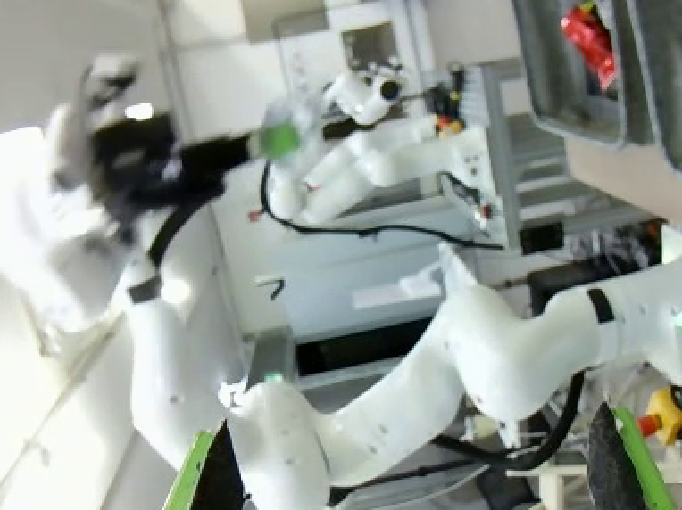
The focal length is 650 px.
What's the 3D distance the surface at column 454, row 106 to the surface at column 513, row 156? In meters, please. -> Somewhere around 0.37 metres.
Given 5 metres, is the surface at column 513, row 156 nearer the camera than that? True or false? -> true
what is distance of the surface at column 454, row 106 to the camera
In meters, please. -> The surface at column 454, row 106 sits about 2.47 metres away.
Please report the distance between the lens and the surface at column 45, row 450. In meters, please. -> Roughly 2.32 metres.
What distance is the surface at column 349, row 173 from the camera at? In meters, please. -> Maybe 2.13 metres.
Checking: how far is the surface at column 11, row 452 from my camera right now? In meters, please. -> Close to 2.10 metres.
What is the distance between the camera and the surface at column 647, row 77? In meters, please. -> Depth: 0.50 metres.
